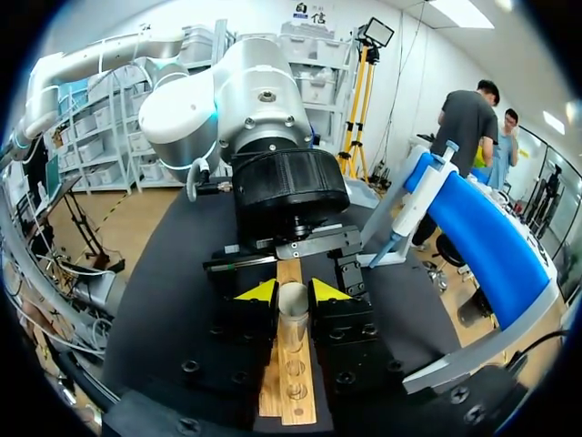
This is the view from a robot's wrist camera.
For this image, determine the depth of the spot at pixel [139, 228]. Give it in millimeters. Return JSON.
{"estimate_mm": 1393}
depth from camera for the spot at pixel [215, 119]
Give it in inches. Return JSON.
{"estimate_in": 8.1}
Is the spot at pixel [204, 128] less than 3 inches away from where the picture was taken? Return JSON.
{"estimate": false}
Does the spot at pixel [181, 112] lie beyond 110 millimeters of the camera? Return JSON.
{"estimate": true}
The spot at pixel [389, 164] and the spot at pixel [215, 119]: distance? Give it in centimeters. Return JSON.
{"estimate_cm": 274.7}
